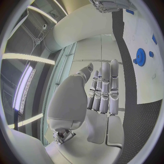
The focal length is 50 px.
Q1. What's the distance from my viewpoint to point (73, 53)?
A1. Depth: 66.2 inches.

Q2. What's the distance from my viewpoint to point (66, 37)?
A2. Depth: 41.1 inches.

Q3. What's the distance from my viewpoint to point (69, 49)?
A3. Depth: 74.0 inches.

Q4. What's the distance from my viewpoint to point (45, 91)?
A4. Depth: 54.6 inches.

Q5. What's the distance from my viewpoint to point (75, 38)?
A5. Depth: 40.8 inches.

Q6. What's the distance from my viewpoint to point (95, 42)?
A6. Depth: 50.5 inches.

